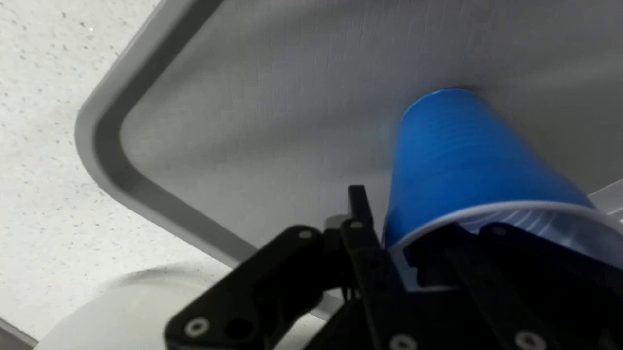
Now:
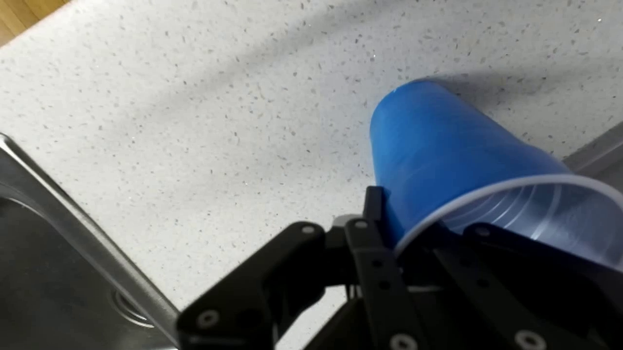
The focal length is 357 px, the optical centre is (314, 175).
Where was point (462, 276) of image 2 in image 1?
on the gripper
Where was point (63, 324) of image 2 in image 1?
out of view
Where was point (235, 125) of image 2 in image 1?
out of view
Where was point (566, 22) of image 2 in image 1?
out of view
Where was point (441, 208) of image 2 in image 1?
moved
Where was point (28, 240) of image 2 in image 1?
out of view
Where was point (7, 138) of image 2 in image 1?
out of view
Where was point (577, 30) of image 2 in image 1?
out of view
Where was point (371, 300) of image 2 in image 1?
on the gripper
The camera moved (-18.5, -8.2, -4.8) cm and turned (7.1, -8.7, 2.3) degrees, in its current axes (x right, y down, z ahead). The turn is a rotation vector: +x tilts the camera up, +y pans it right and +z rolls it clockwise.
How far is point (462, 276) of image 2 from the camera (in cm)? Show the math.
Same point in image 1: it moves with the camera, so can't triangulate
Depth ≈ 9.2 cm
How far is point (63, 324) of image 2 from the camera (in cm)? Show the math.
Same point in image 1: out of view, so can't triangulate
Depth ≈ 62.2 cm
